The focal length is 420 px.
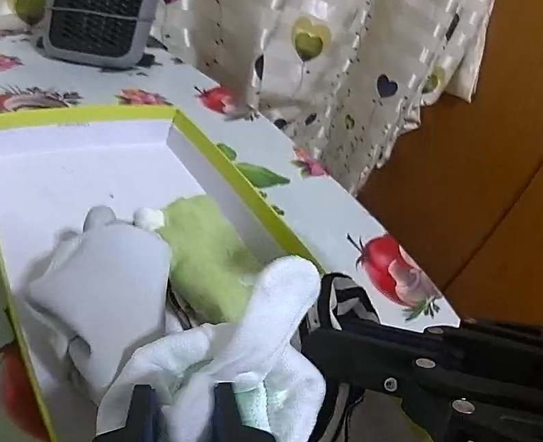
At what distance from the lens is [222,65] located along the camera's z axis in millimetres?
620

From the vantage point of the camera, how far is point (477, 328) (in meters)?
0.159

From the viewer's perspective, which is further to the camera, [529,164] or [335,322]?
[529,164]

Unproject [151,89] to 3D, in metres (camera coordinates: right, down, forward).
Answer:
(-0.119, -0.140, 0.414)

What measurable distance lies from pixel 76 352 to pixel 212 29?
58.5 cm

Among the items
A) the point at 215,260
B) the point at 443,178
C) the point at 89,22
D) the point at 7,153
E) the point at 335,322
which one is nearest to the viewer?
the point at 335,322

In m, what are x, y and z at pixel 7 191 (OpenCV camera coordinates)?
(-0.156, -0.023, 0.217)

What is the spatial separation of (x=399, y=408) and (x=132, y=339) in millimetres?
133

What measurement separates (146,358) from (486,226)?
0.928 metres

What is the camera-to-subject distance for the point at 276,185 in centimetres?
34.4

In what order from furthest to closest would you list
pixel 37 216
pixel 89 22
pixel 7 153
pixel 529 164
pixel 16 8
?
pixel 529 164, pixel 16 8, pixel 89 22, pixel 7 153, pixel 37 216

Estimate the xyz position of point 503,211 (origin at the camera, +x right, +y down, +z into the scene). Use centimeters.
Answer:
(52.4, -4.1, 84.4)

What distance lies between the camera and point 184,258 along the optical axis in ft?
0.610

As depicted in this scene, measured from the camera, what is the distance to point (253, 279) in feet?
0.638

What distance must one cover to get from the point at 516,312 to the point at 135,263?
0.945m

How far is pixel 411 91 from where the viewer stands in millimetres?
825

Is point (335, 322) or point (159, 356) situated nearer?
point (159, 356)

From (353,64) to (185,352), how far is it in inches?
34.77

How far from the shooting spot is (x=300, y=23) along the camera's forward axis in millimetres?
637

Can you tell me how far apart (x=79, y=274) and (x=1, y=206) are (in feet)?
0.391

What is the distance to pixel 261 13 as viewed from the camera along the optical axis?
53.8 cm

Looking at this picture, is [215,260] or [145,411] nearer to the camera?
[145,411]

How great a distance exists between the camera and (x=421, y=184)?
0.970m
